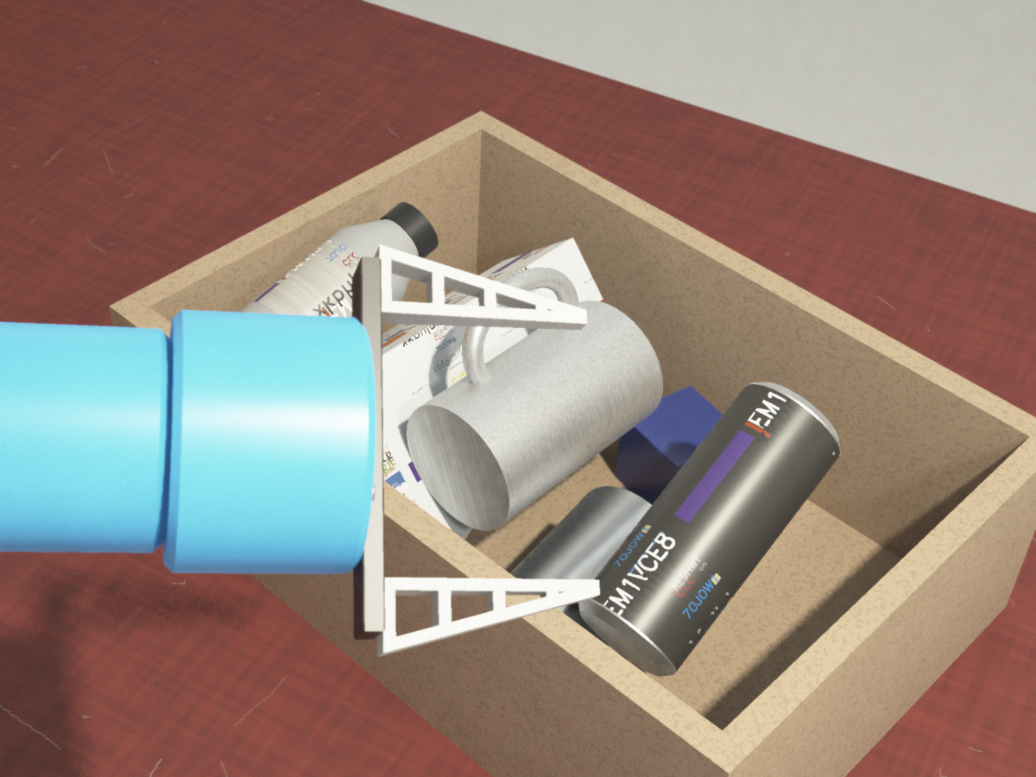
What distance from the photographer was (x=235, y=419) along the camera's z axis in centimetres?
40.0

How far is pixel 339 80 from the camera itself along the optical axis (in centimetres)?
117.1

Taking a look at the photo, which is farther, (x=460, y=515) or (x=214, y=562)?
(x=460, y=515)

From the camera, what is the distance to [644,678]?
62.6 centimetres

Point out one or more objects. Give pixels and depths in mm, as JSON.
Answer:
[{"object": "can", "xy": [710, 527], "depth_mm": 691}]

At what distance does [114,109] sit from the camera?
1.128 m

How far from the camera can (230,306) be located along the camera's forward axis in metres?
0.826

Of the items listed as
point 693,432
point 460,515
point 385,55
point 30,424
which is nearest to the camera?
point 30,424

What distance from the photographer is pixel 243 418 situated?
40.0cm

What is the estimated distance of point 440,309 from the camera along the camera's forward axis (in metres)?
0.453

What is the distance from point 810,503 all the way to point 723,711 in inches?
5.99

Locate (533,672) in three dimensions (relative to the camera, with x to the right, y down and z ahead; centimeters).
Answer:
(0.6, 11.7, 66.1)

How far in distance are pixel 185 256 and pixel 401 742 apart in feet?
1.291

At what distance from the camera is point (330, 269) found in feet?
2.570

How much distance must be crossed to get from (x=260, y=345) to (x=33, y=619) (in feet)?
1.410

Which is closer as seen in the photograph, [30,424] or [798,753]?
[30,424]

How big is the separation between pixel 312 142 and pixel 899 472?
497mm

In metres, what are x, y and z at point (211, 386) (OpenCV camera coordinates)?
(-0.077, -0.001, 0.401)
